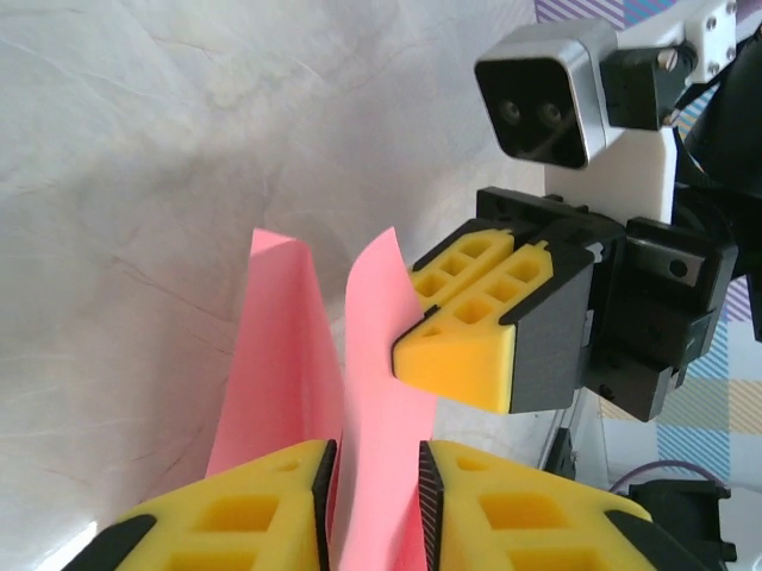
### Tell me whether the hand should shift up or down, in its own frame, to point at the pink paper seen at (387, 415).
down

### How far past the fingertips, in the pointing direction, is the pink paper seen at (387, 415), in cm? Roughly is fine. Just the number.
5

